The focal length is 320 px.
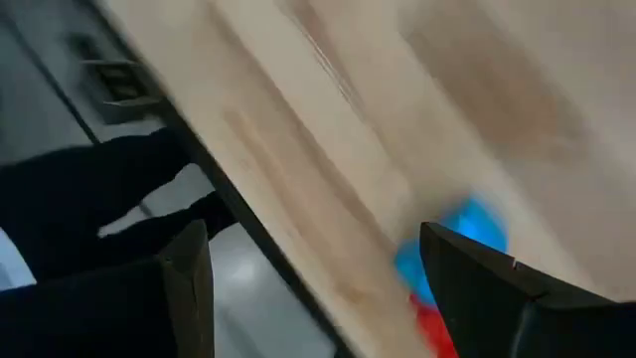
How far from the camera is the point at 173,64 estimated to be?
0.279m

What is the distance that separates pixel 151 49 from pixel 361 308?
0.960 ft

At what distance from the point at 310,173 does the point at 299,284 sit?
110mm

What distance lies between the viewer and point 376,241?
0.245 meters

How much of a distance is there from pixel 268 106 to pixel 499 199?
17.4cm

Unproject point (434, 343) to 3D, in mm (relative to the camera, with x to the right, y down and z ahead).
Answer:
(72, 107, 208)

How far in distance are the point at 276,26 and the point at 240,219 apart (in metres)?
0.169

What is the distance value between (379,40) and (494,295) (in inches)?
6.75

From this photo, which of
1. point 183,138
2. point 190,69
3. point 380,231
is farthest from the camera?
point 183,138

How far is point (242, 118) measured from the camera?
265 millimetres

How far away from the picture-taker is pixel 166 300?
48mm

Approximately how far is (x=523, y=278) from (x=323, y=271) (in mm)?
223

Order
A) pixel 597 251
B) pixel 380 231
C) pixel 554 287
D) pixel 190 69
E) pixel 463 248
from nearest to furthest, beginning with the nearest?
pixel 554 287 → pixel 463 248 → pixel 597 251 → pixel 380 231 → pixel 190 69

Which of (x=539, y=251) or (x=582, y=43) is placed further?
(x=539, y=251)

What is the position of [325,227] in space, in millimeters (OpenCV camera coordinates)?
(1, 39, 262)

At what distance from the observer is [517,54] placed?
17.1 cm

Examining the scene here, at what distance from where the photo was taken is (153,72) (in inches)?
11.53

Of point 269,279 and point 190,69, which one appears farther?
point 269,279

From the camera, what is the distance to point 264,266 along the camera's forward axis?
307mm

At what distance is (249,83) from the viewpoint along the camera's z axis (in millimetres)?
251

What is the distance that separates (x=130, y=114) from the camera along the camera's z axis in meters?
0.280

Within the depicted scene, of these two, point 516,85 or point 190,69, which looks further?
point 190,69

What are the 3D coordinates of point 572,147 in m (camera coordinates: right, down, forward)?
(0.134, -0.017, 0.173)
